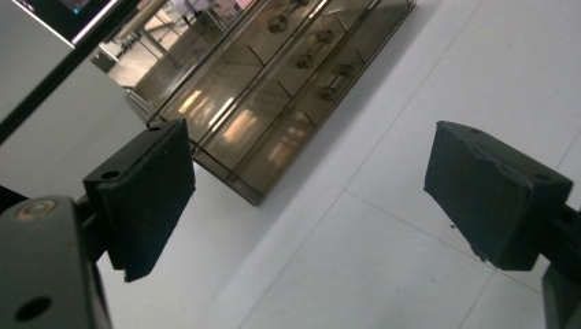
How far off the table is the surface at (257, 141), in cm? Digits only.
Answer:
3.7
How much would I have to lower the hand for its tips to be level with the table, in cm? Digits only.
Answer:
8.2
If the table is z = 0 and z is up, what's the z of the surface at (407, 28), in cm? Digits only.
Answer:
0.0
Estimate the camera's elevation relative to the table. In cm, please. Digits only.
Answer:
14.9
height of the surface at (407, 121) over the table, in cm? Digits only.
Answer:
0.0
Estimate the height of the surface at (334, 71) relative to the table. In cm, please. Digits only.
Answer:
2.4
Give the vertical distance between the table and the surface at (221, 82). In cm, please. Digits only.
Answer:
8.4
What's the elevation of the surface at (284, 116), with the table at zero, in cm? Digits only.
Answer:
3.2
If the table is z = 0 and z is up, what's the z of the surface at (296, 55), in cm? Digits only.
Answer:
5.8
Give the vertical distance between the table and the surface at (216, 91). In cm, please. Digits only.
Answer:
8.3
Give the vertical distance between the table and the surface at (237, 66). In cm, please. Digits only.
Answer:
8.4
